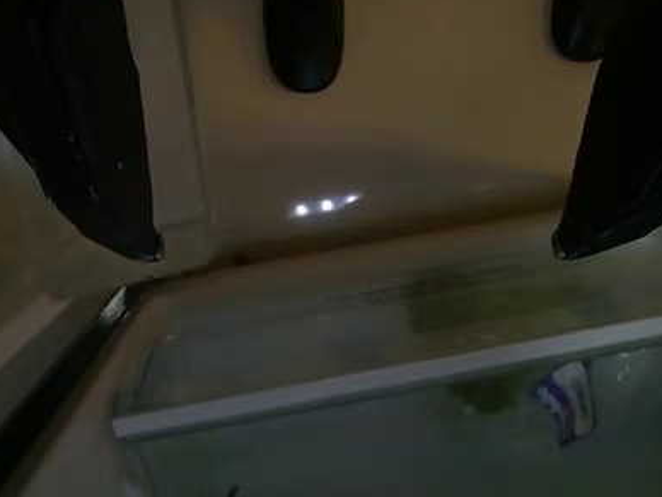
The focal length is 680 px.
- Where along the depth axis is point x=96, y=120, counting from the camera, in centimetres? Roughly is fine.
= 8
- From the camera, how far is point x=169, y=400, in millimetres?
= 360
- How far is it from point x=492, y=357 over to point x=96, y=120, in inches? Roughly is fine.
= 13
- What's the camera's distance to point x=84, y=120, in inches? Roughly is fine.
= 3
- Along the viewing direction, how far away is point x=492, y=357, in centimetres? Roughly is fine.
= 37
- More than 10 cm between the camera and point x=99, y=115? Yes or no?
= No.
